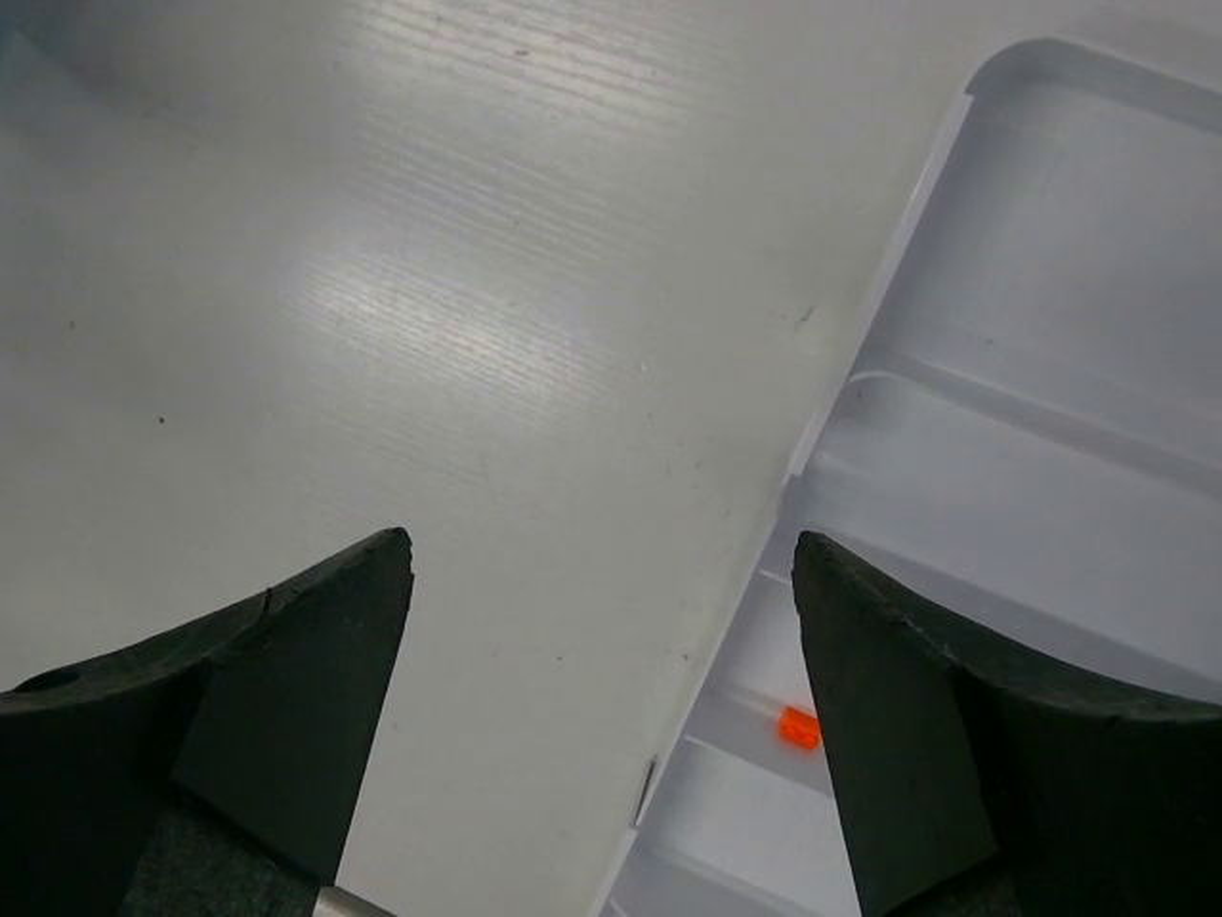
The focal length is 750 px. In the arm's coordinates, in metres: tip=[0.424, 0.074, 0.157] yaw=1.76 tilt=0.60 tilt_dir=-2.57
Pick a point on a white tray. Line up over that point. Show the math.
White tray: pixel (1016, 449)
Where the gripper would land: (710, 387)
Offset right in the image ≈ 0.106 m
Offset up in the image ≈ -0.015 m
Image right, in the arm's axes = (cos(yaw), sin(yaw)) = (cos(1.76), sin(1.76)) = (-0.188, 0.982)
Image up, in the arm's axes = (-sin(yaw), cos(yaw)) = (-0.982, -0.188)
Move = offset right * image right + offset up * image up = 0.106 * (-0.188, 0.982) + (-0.015) * (-0.982, -0.188) = (-0.005, 0.107) m
New position = tip + move = (0.424, 0.074) + (-0.005, 0.107) = (0.419, 0.181) m
Length of the move = sqrt((-0.005)^2 + 0.107^2) = 0.107 m
Lined up before moving (within 0.02 m)? 0.107 >= 0.02, so no
